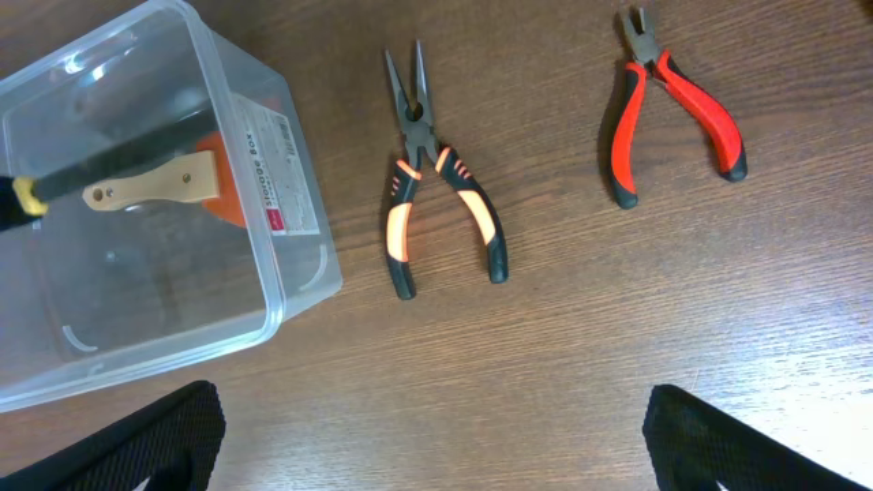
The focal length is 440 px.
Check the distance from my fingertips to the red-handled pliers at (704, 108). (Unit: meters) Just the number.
0.236

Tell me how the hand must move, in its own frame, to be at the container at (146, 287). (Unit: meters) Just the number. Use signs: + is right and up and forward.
[-0.238, -0.112, 0.243]

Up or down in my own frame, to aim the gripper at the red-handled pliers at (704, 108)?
up

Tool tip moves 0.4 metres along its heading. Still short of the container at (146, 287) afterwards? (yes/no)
no

